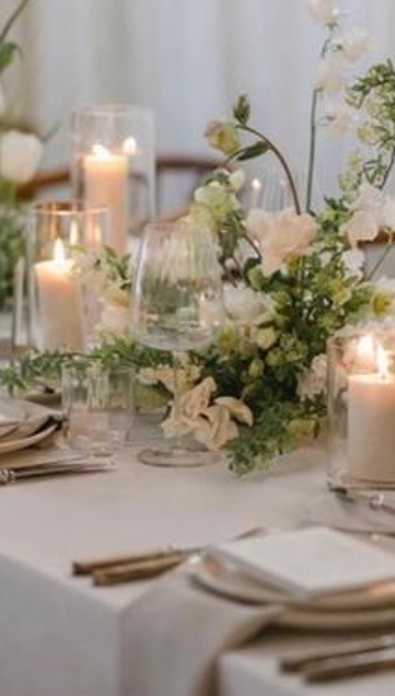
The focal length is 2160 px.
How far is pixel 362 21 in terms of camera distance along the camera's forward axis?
5205mm

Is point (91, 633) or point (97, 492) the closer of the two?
point (91, 633)

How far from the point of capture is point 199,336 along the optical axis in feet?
7.79

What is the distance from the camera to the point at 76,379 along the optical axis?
246 cm

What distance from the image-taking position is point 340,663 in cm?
173

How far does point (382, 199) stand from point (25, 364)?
1.64 ft

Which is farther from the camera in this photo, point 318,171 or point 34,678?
point 318,171

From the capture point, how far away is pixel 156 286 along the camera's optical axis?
7.74 feet

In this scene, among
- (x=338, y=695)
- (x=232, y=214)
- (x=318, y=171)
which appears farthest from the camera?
(x=318, y=171)

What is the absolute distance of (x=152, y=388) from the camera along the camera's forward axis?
98.6 inches

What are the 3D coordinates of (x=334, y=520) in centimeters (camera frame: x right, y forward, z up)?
(13, 210, -17)

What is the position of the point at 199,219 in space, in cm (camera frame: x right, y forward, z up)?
(0, 244, 14)

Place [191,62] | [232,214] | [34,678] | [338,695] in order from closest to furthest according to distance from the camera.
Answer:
[338,695] → [34,678] → [232,214] → [191,62]

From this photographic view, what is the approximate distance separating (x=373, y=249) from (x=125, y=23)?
1559mm

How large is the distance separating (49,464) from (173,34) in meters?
3.61

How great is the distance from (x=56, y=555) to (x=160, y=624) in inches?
10.3

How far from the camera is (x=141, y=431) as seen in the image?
2.54 metres

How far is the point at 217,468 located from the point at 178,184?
11.5 ft

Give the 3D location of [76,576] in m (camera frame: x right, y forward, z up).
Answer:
(-0.11, 1.98, -0.21)

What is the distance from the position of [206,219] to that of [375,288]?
0.68ft

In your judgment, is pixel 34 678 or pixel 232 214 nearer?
pixel 34 678

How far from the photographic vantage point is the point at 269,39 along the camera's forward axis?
5515 mm

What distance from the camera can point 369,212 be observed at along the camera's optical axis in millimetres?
2399
